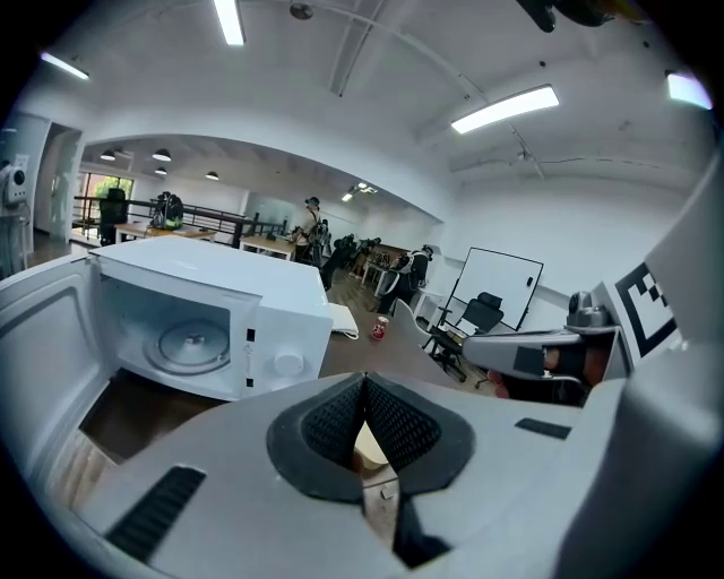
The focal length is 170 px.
closer to camera: pixel [438, 271] or pixel [380, 146]?
Answer:
Pixel [380, 146]
How far away does pixel [213, 231] sit from the point where this was shot (m)?
Answer:
Approximately 1.90 metres
Which is further off, pixel [401, 261] or pixel [301, 394]?
Answer:
Pixel [401, 261]
More than 4 metres between the camera and pixel [371, 171]?
Answer:
No
Need depth of pixel [490, 216] from the camera. (in m)
Answer:
Approximately 2.40 metres
